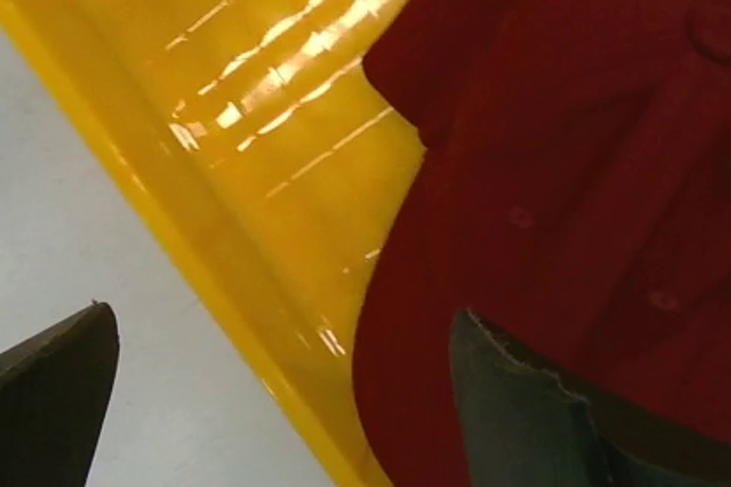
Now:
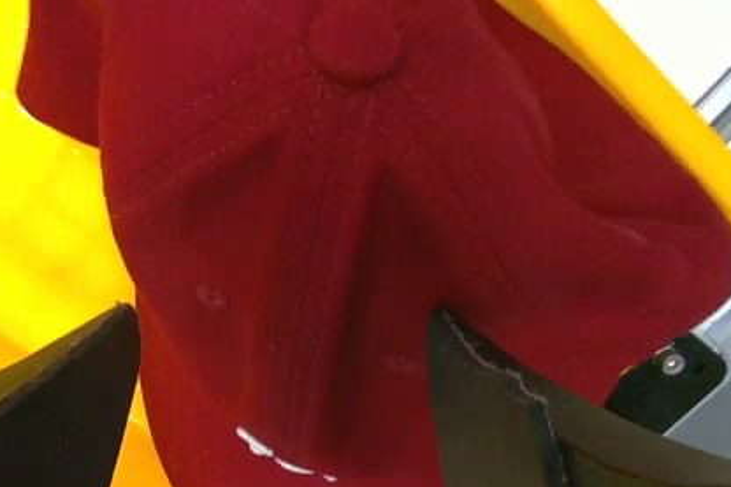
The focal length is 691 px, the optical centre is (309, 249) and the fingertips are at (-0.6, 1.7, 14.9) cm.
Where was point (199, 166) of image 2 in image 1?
[580, 99]
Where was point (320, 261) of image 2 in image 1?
[647, 193]
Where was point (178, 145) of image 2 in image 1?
[568, 81]
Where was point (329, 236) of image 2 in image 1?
[662, 176]
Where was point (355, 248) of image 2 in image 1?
[679, 189]
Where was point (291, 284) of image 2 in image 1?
[616, 208]
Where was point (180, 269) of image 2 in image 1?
[504, 191]
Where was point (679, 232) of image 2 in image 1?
out of view
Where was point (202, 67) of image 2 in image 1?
[604, 30]
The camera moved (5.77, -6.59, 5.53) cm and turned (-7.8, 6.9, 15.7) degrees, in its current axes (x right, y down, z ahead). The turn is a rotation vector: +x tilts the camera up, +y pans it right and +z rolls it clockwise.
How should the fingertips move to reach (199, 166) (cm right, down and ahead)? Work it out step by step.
Match in image 1: (580, 99)
Lens distortion: small
Corrected for the turn = (580, 99) rotated by (7.8, -6.9, -15.7) degrees = (436, -53)
Disparity in x = 436 - 199 = 237 px
Pixels from centre = 436 - 309 = 127 px
Depth = (focal length · move right - pixels from centre · move ahead) / disparity = (691 · 5.77 - 127 · 5.53) / 237 = (3987.07 - 702.31) / 237 = 3284.76 / 237 = 13.9 cm
Right of the camera = (x - centre x) · depth / focal length = (199 - 309) · 13.9 / 691 = -2.2 cm
Down from the camera = (y - centre y) · depth / focal length = (166 - 249) · 13.9 / 691 = -1.7 cm
From the fingertips = (right, down, depth) - fingertips = (-2.2, -1.7, 13.9) - (-0.6, 1.7, 14.9) = (-1.6, -3.4, -1.0) cm
Between the fingers? no
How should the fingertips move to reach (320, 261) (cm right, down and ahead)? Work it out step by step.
Match in image 1: (647, 193)
Lens distortion: small
Corrected for the turn = (647, 193) rotated by (7.8, -6.9, -15.7) degrees = (519, 25)
Disparity in y = 25 - 261 = -236 px
Pixels from centre = 25 - 249 = -224 px
Depth = (focal length · move down - pixels from centre · move ahead) / disparity = (691 · (-6.59) - (-224) · 5.53) / (-236) = (-4553.69 - (-1238.72)) / (-236) = -3314.97 / (-236) = 14.0 cm
Right of the camera = (x - centre x) · depth / focal length = (320 - 309) · 14.0 / 691 = 0.2 cm
Down from the camera = (y - centre y) · depth / focal length = (261 - 249) · 14.0 / 691 = 0.2 cm
From the fingertips = (right, down, depth) - fingertips = (0.2, 0.2, 14.0) - (-0.6, 1.7, 14.9) = (0.8, -1.5, -0.9) cm
Between the fingers? maybe
